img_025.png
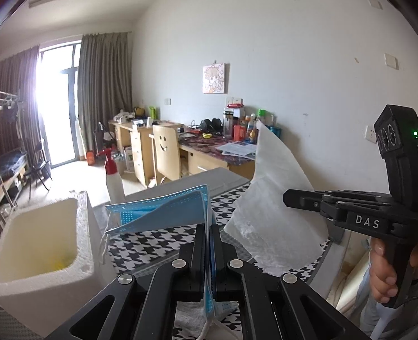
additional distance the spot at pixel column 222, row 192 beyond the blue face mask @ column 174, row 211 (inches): 17.0
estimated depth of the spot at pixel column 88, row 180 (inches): 85.8
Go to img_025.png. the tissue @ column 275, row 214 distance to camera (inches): 7.0
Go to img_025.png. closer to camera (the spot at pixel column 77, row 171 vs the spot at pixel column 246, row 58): spot at pixel column 246, row 58
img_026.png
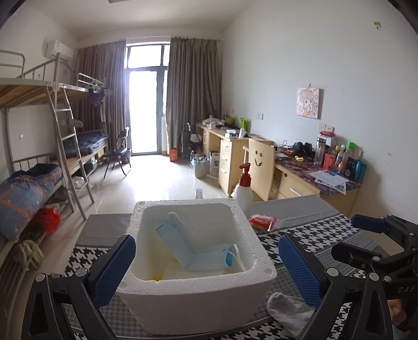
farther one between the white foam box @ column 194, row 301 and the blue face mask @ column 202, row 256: blue face mask
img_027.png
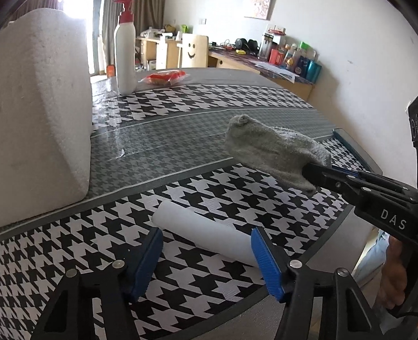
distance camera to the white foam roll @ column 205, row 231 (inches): 4.8
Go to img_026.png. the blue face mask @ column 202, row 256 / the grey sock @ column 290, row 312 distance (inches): 7.8
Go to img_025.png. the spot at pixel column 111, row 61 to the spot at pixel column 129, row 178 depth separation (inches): 14.2
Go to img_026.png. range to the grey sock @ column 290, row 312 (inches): 8.0
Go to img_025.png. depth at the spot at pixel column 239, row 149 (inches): 41.2
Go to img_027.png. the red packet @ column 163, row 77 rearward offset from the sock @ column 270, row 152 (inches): 6.8
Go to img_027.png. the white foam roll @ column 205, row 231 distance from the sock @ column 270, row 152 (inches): 3.4
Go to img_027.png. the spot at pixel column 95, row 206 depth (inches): 5.0
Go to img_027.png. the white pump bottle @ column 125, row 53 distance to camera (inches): 8.8
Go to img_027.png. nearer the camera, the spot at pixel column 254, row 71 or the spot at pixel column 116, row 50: spot at pixel column 116, row 50
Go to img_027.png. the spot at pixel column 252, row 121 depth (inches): 6.0
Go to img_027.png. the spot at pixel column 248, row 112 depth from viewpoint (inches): 11.3
